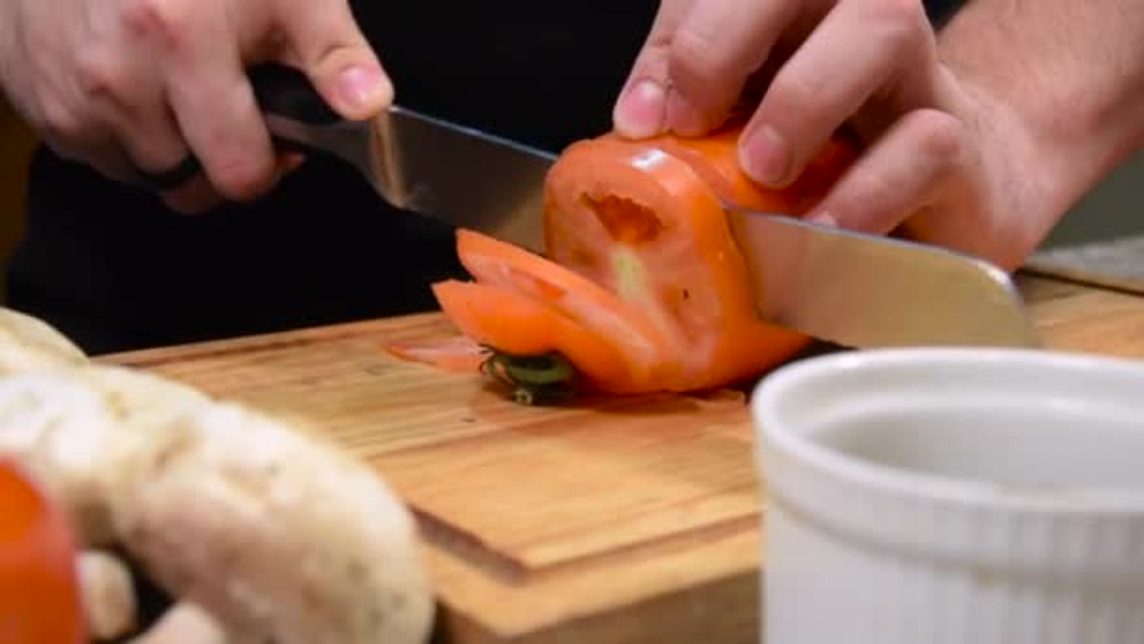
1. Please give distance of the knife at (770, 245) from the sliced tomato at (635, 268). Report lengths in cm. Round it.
Best guess: 4 cm.
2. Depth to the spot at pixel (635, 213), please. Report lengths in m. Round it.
Around 0.60 m.
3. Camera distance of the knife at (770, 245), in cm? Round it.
Approximately 58 cm.
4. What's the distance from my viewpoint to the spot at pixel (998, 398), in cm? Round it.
Depth: 44 cm.
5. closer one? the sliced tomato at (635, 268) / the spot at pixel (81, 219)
The sliced tomato at (635, 268) is closer.
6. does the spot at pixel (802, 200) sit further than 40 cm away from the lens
yes
